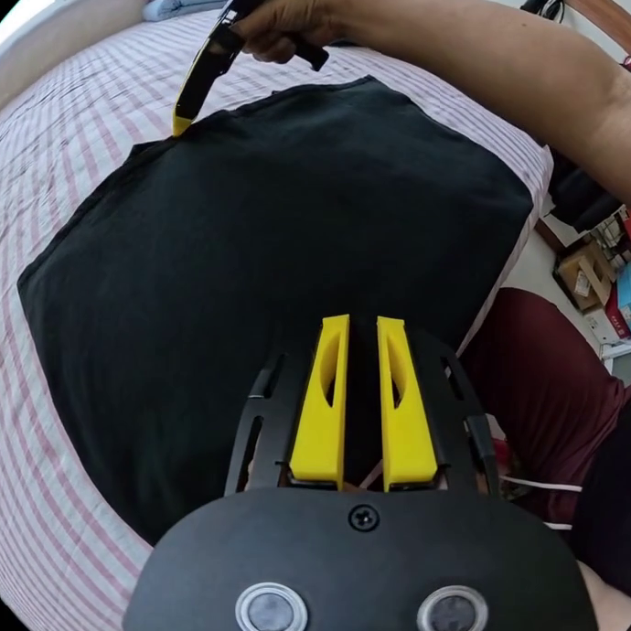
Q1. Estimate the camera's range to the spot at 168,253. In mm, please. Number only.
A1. 288

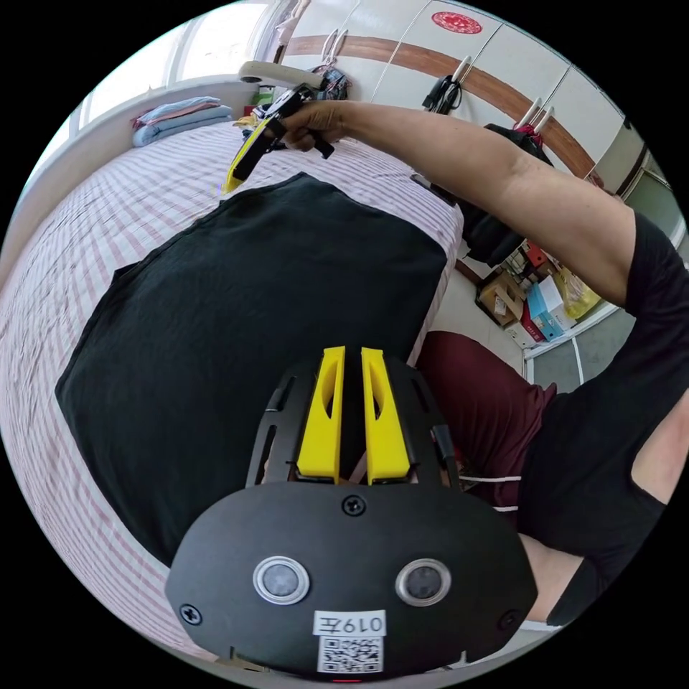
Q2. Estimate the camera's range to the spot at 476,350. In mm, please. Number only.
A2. 451

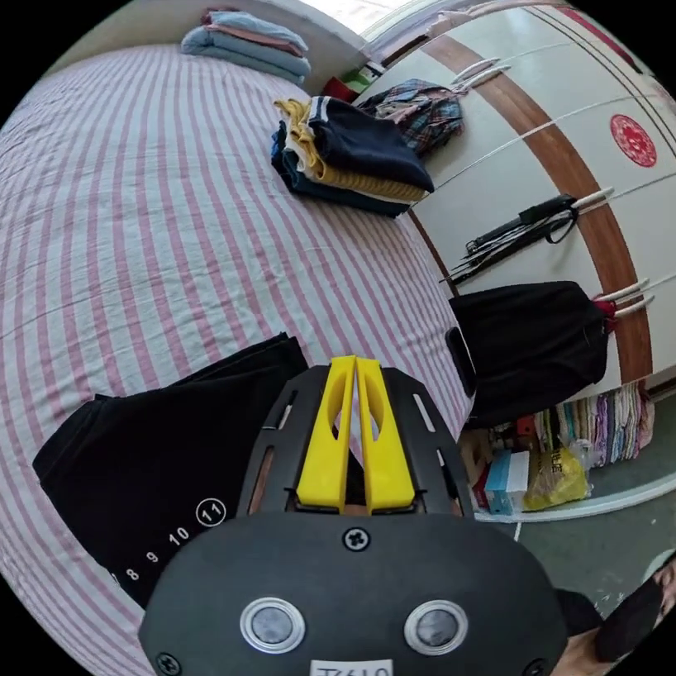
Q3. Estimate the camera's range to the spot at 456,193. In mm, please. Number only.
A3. 1541

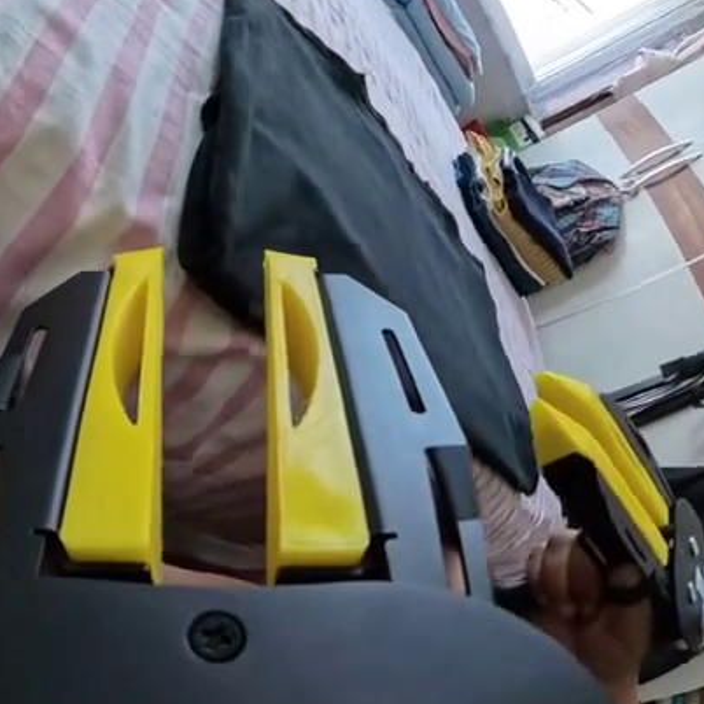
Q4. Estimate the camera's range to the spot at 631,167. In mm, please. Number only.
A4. 3024

